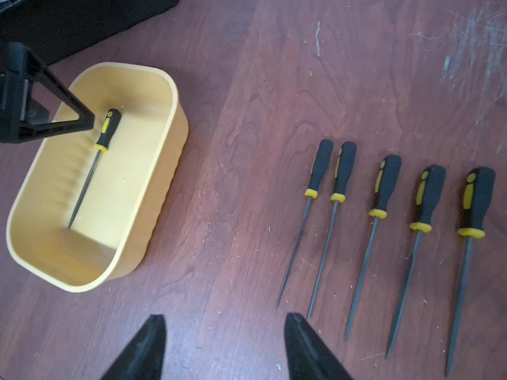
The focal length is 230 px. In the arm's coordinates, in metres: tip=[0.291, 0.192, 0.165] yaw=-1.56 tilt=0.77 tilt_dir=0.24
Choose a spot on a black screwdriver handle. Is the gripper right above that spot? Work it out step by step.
Black screwdriver handle: pixel (480, 180)
Where the gripper would land: (259, 293)
Error right in the picture ~ 0.205 m
Error up in the picture ~ 0.097 m
Picture right, in the arm's axes = (cos(yaw), sin(yaw)) = (cos(-1.56), sin(-1.56)) = (0.011, -1.000)
Picture up, in the arm's axes = (-sin(yaw), cos(yaw)) = (1.000, 0.011)
Move = error right * picture right + error up * picture up = 0.205 * (0.011, -1.000) + 0.097 * (1.000, 0.011) = (0.099, -0.204) m
New position = tip + move = (0.291, 0.192) + (0.099, -0.204) = (0.390, -0.012) m
Length of the move = sqrt(0.099**2 + (-0.204)**2) = 0.227 m
Lined up (within 0.02 m)? 0.227 >= 0.02, so no
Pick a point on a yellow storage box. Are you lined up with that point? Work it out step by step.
Yellow storage box: pixel (78, 256)
Where the gripper would land: (259, 293)
Error right in the picture ~ -0.235 m
Error up in the picture ~ 0.036 m
Picture right, in the arm's axes = (cos(yaw), sin(yaw)) = (cos(-1.56), sin(-1.56)) = (0.011, -1.000)
Picture up, in the arm's axes = (-sin(yaw), cos(yaw)) = (1.000, 0.011)
Move = error right * picture right + error up * picture up = -0.235 * (0.011, -1.000) + 0.036 * (1.000, 0.011) = (0.033, 0.235) m
New position = tip + move = (0.291, 0.192) + (0.033, 0.235) = (0.324, 0.427) m
Length of the move = sqrt(0.033**2 + 0.235**2) = 0.237 m
Lined up (within 0.02 m)? 0.237 >= 0.02, so no
